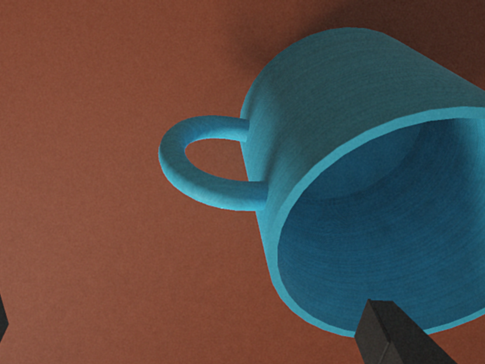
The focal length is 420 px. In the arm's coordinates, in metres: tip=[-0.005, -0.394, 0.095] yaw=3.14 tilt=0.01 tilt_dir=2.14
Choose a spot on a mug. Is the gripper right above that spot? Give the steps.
Mug: at (380, 196)
Going straight down, the gripper lands at: (184, 146)
Offset right in the picture ≈ 0.098 m
Offset up in the picture ≈ -0.017 m
Picture right, in the arm's axes = (cos(yaw), sin(yaw)) = (cos(3.14), sin(3.14)) = (-1.000, 0.002)
Picture up, in the arm's axes = (-sin(yaw), cos(yaw)) = (-0.002, -1.000)
Move = offset right × picture right + offset up × picture up = 0.098 × (-1.000, 0.002) + (-0.017) × (-0.002, -1.000) = (-0.098, 0.017) m
New position = tip + move = (-0.005, -0.394) + (-0.098, 0.017) = (-0.103, -0.377) m
Length of the move = √((-0.098)² + 0.017²) = 0.099 m
Lined up (within 0.02 m)? 0.099 ≥ 0.02, so no
